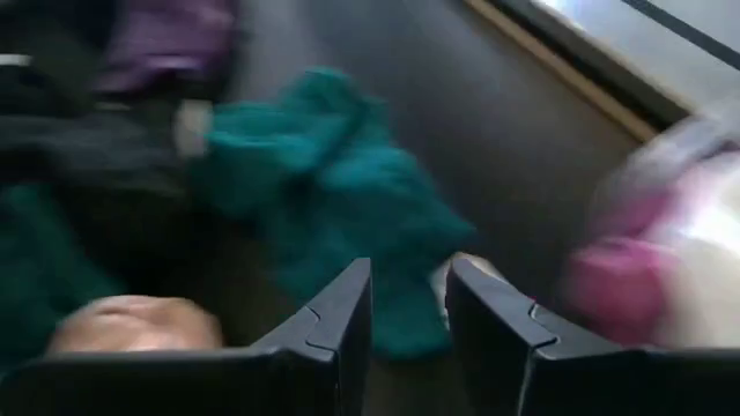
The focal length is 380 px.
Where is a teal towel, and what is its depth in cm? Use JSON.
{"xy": [304, 171], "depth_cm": 26.3}
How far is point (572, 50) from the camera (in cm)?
34.5
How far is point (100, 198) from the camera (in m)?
0.249
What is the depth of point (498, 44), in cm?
37.1
